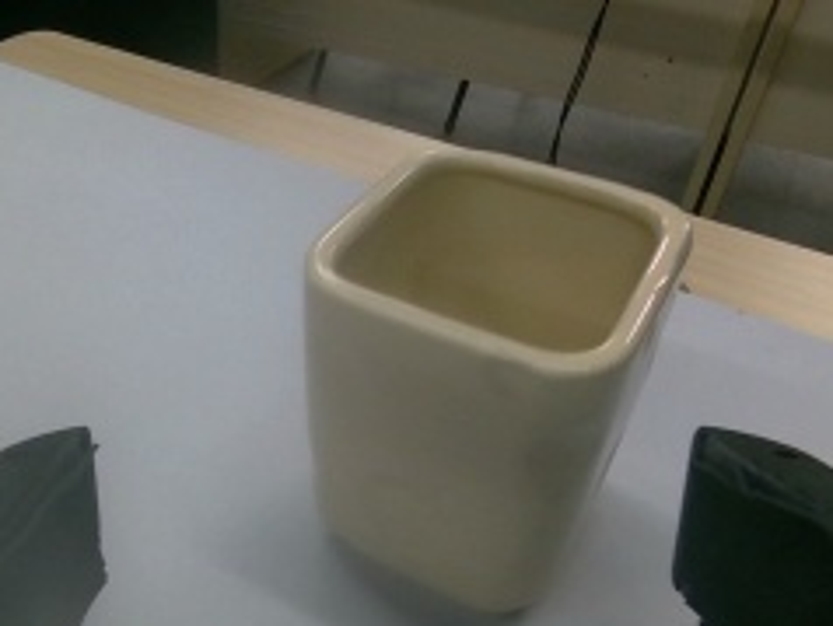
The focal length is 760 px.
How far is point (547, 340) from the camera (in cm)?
23.9
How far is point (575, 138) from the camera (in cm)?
176.6
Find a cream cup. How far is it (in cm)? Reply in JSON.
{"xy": [491, 368], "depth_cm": 16.4}
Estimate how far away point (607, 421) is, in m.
0.17
